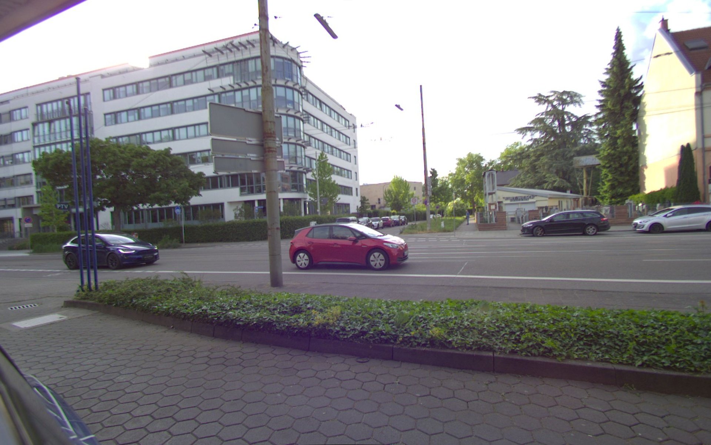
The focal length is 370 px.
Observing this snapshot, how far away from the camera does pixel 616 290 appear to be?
7.12 meters

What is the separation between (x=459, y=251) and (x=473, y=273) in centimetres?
583

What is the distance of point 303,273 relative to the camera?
12307mm

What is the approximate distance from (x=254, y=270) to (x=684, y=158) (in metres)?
31.0

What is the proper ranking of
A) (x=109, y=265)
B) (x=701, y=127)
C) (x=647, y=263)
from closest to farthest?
(x=647, y=263)
(x=109, y=265)
(x=701, y=127)

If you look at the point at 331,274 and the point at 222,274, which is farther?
the point at 222,274

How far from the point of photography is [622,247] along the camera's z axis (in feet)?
46.7

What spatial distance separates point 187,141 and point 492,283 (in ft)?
142

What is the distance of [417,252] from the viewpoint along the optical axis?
1649 cm

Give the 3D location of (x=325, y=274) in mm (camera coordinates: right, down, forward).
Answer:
(-783, 1660, 11750)

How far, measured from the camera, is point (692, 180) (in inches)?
1033

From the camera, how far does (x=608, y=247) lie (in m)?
14.1

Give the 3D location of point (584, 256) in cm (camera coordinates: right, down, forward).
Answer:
(775, 114, 1222)

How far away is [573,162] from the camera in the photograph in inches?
2654

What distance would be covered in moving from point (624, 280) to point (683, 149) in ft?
85.8

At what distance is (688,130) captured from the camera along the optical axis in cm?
2757

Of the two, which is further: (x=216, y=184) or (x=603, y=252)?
(x=216, y=184)

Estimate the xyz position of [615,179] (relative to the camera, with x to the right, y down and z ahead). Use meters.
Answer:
(27.99, -4.24, 38.94)

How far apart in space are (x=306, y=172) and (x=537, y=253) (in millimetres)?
33605

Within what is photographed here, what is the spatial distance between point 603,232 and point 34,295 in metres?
28.4

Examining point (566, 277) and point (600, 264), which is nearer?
point (566, 277)

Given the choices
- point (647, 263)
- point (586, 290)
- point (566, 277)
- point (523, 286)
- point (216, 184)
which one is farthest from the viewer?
point (216, 184)

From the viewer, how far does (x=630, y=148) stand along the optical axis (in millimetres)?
37364
